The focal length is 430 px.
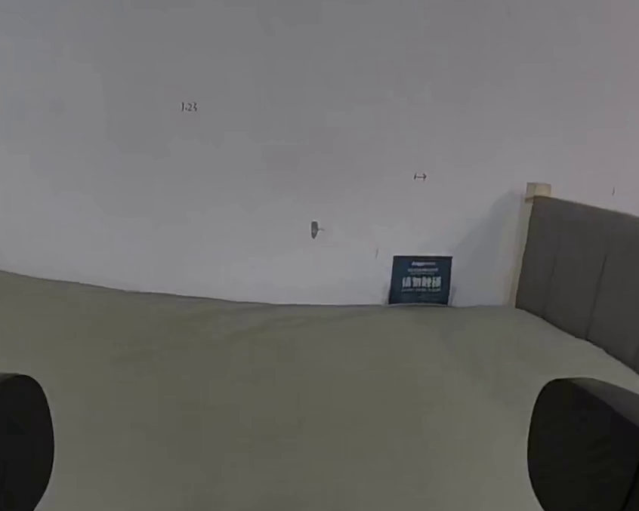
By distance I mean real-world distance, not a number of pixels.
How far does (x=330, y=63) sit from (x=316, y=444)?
2.802 feet

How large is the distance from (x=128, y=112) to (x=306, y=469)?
2.884 feet

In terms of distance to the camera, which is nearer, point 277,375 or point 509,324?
point 277,375

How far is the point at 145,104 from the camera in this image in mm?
942

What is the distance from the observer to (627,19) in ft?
3.589

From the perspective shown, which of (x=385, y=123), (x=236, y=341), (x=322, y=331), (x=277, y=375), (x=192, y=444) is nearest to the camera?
(x=192, y=444)

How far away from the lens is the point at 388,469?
507 mm

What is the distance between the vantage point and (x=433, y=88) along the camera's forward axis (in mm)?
1050

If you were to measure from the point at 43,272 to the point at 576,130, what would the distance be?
1.617 m

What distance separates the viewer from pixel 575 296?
87.8cm

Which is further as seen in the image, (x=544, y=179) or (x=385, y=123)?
(x=544, y=179)

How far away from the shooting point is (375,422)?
61.1 cm

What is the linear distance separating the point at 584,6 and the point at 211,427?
1.517 m

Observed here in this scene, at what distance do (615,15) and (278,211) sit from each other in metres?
1.315

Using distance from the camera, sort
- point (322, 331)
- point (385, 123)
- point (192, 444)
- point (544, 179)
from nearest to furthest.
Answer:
point (192, 444) < point (322, 331) < point (385, 123) < point (544, 179)

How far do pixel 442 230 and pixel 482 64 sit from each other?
0.477 meters

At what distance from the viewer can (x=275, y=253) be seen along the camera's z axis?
109.3cm

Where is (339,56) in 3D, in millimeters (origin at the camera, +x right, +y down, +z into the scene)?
(54, -494, 988)

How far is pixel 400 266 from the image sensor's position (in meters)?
1.157

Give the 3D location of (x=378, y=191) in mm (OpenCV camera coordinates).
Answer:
(155, -164, 1098)

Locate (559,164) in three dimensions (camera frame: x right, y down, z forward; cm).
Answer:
(74.2, -25.1, 117.3)

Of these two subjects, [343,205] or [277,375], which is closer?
[277,375]

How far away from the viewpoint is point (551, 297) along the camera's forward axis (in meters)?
0.967
